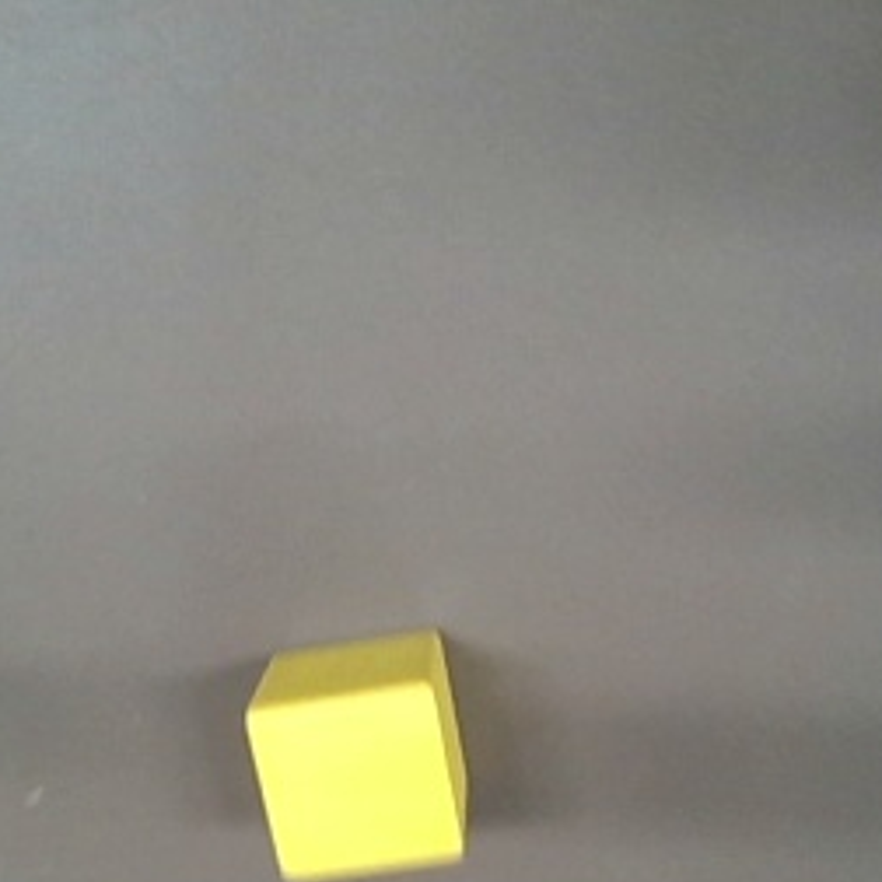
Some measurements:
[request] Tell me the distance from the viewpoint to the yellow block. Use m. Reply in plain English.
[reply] 0.355 m or so.
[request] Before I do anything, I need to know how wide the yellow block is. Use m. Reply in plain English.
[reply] 0.054 m or so.
